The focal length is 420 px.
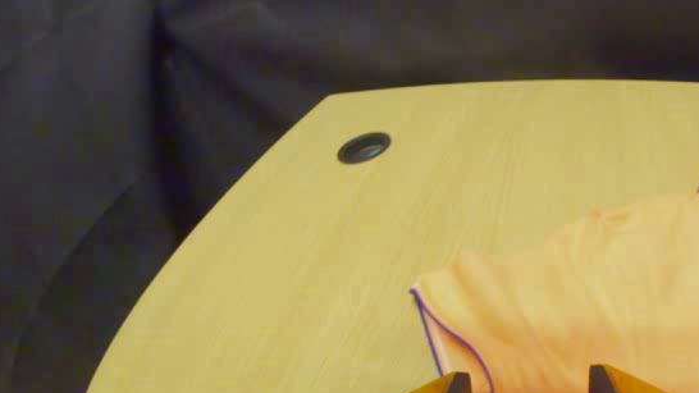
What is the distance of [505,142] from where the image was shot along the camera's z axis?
341mm

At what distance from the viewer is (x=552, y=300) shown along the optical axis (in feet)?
0.65

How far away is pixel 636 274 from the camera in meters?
0.18

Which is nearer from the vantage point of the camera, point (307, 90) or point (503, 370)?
point (503, 370)

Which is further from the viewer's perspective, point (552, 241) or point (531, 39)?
point (531, 39)

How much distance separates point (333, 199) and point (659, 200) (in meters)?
0.27

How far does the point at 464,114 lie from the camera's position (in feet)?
1.34

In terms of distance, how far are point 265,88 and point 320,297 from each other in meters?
0.52

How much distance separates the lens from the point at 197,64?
2.464 feet

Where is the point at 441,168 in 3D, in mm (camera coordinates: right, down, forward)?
(78, -28, 345)

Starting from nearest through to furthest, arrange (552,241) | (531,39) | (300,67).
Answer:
(552,241) → (531,39) → (300,67)

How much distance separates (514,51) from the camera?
43.0 centimetres

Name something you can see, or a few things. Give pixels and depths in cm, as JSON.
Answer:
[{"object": "wooden table", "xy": [497, 167], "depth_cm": 31.7}]

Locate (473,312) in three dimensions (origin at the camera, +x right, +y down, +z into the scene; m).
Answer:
(0.063, 0.072, 0.205)

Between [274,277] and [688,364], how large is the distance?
28.1cm

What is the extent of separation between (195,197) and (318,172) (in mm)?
593

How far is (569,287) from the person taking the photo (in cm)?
19.9

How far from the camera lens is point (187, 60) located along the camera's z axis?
29.91 inches
